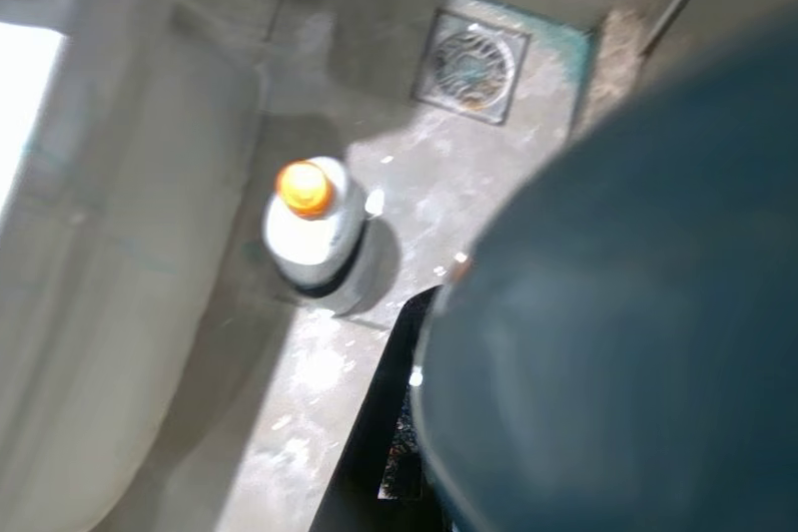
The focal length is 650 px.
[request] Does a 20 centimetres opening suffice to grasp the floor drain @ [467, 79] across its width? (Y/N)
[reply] Y
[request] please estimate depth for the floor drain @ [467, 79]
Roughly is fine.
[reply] 65 centimetres
